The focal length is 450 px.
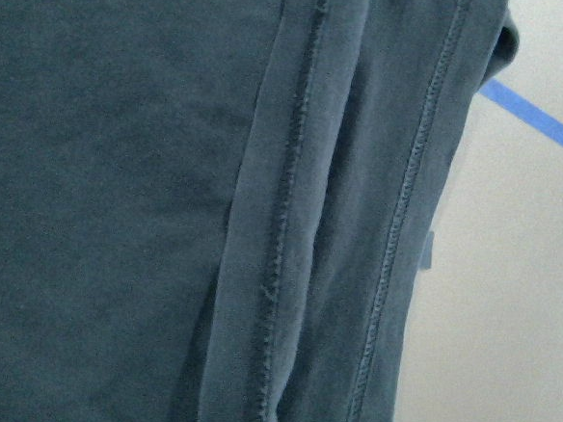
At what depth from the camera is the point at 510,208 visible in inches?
8.03

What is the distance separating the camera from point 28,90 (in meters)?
0.140

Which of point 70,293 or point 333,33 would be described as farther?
point 333,33

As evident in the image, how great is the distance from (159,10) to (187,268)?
0.292ft

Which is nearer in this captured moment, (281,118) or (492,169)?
(281,118)

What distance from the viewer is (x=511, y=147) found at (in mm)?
205

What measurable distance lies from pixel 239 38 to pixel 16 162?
0.087 m

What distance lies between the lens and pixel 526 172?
20.8 centimetres

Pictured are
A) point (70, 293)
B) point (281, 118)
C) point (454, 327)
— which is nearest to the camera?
point (70, 293)

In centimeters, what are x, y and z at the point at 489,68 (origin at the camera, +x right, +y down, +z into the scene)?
(9.0, -6.2, 19.4)

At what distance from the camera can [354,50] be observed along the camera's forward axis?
175 mm

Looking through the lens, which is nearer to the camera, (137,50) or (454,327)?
(137,50)

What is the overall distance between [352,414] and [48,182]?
5.29 inches

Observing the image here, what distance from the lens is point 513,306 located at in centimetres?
20.3

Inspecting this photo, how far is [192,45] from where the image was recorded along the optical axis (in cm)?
15.5

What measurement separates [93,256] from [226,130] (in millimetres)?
62

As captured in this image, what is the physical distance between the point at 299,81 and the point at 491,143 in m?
0.096

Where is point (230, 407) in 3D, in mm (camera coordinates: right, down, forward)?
(-17, 66, 152)

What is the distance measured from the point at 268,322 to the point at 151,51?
10.1 cm

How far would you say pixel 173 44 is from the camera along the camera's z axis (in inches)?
5.99

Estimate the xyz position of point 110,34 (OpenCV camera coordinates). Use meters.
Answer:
(-0.057, -0.058, 0.145)

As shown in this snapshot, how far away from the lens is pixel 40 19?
0.466 ft

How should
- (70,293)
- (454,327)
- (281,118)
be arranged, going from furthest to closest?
(454,327) > (281,118) > (70,293)
